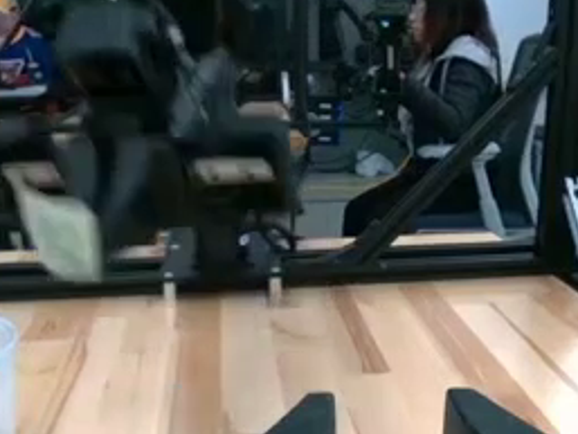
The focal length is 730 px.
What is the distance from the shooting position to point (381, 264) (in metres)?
0.758

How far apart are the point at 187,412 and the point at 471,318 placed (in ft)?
0.930

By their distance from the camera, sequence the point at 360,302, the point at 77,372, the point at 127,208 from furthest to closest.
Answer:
the point at 360,302 > the point at 77,372 > the point at 127,208

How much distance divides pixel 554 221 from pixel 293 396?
383 mm

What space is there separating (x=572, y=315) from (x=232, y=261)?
12.96 inches

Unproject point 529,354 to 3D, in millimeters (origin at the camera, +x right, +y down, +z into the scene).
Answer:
(194, 110, 567)

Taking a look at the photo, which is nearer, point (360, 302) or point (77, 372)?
point (77, 372)

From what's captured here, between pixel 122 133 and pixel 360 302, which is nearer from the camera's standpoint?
pixel 122 133

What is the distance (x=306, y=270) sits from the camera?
0.743 metres

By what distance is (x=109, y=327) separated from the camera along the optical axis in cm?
65.2

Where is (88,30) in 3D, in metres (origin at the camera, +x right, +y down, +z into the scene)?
(-0.103, -0.095, 0.396)

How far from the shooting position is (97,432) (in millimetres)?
471

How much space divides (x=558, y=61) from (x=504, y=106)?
0.066 metres

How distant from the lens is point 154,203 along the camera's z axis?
0.403 meters

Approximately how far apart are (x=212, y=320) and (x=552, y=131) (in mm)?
376

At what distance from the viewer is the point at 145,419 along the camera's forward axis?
485 millimetres

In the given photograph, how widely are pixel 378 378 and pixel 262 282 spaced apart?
0.746 feet

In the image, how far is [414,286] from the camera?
73.5 centimetres

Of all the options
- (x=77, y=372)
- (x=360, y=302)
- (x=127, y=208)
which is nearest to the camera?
(x=127, y=208)

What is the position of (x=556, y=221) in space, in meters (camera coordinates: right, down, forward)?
(0.279, 0.005, 0.748)

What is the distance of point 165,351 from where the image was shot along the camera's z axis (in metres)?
0.593

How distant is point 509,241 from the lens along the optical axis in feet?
2.698
